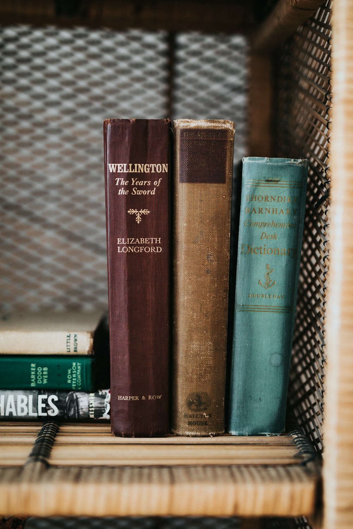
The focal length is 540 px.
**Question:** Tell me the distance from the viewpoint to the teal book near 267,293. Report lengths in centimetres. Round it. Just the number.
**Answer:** 42

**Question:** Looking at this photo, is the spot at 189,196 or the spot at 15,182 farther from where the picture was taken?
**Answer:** spot at 15,182

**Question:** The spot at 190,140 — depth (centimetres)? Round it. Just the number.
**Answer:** 40

